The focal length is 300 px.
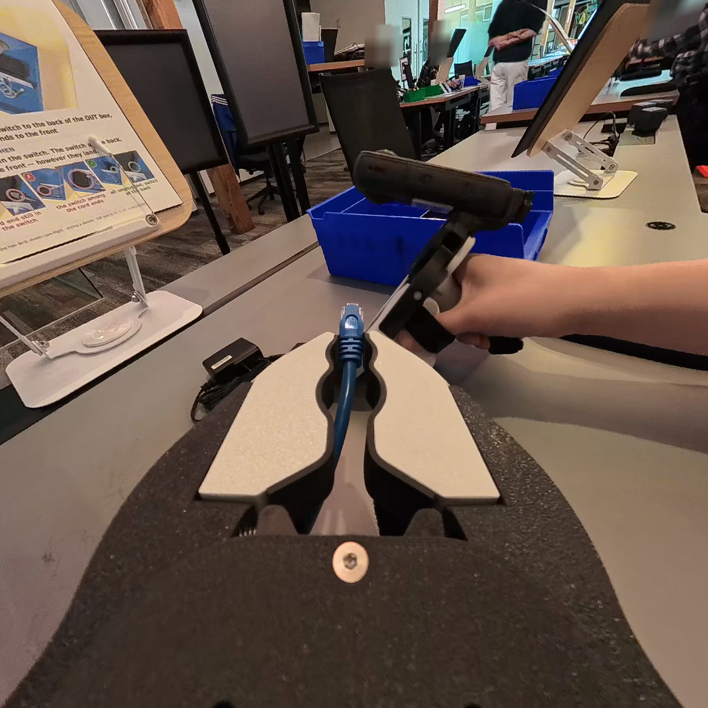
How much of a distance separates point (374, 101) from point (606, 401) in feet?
4.606

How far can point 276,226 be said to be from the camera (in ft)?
9.949

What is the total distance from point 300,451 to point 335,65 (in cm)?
272.6

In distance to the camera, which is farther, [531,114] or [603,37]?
[531,114]

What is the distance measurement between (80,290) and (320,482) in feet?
11.196

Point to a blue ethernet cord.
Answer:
(350, 325)

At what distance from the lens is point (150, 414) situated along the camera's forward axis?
30.6cm

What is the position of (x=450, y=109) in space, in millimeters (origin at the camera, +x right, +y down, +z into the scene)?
(1211, -3068, 3731)

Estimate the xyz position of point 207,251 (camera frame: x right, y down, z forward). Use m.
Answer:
(-1.362, -0.953, 2.767)

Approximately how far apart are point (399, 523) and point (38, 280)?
405 millimetres

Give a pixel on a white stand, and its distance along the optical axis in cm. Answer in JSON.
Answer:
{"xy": [96, 344], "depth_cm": 40.0}

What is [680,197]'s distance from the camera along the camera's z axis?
598mm

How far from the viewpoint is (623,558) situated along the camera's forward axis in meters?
0.170

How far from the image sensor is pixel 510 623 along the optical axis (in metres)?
0.043

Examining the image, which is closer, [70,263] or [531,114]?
[70,263]

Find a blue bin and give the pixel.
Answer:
[421, 237]

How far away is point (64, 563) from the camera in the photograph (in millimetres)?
208

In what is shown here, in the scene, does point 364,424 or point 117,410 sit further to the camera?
point 117,410

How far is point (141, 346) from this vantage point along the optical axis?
1.294ft

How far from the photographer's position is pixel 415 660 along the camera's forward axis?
0.130 feet
